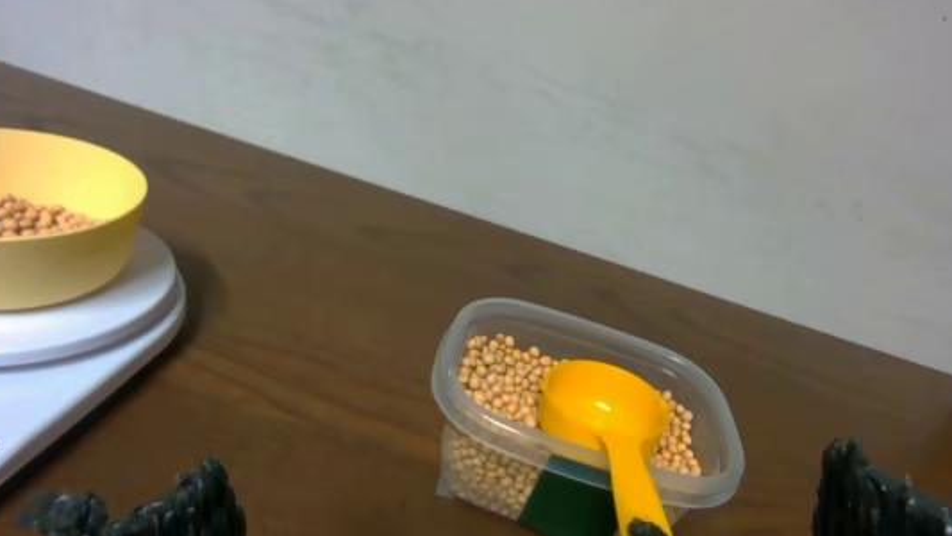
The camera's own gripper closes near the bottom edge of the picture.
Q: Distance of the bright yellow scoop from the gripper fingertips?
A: approx. 19.0 cm
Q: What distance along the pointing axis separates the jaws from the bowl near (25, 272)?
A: approx. 15.8 cm
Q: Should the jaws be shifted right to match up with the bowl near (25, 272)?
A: no
